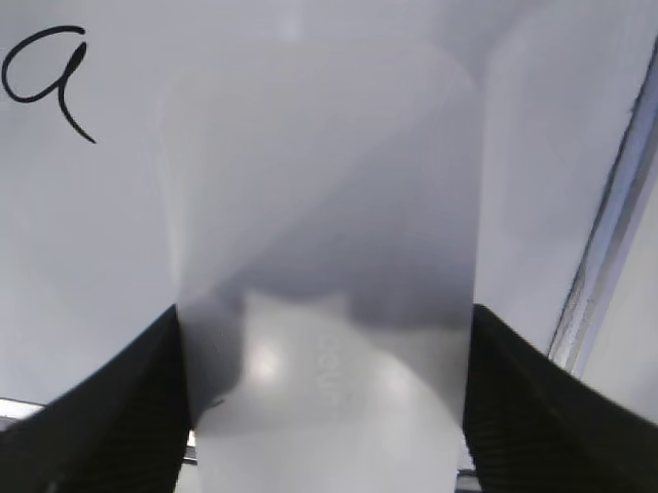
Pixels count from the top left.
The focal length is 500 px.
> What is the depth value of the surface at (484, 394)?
99 mm, roughly.
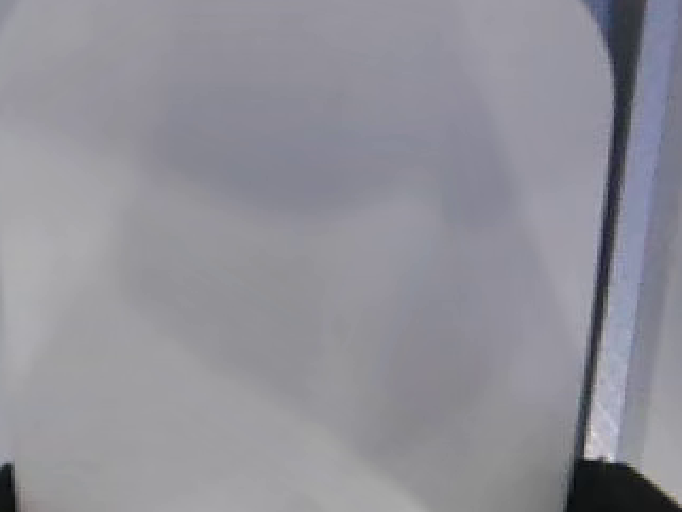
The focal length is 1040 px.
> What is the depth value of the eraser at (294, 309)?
101 mm, roughly.
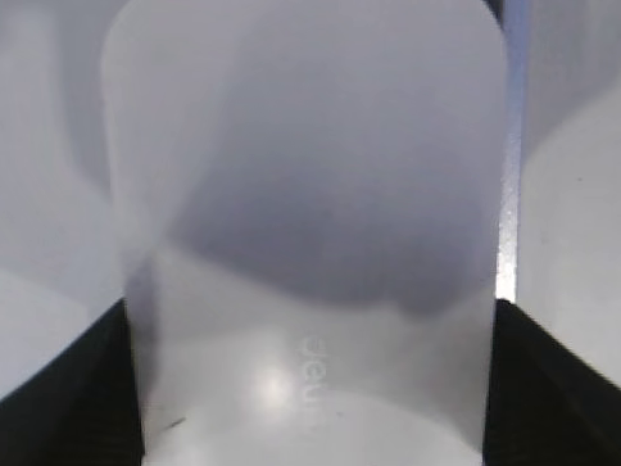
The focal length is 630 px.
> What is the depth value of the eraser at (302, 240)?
99 mm, roughly.
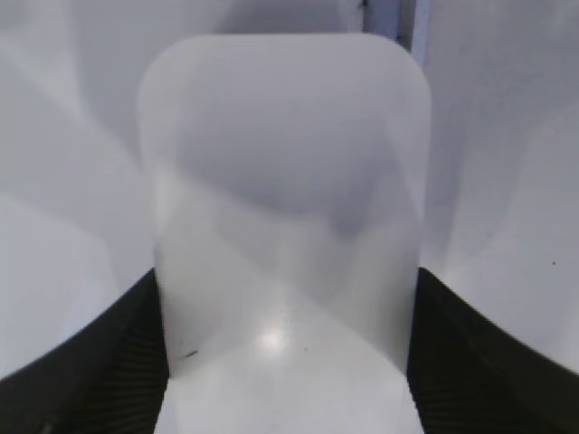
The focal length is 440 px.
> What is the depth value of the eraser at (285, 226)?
98 mm, roughly.
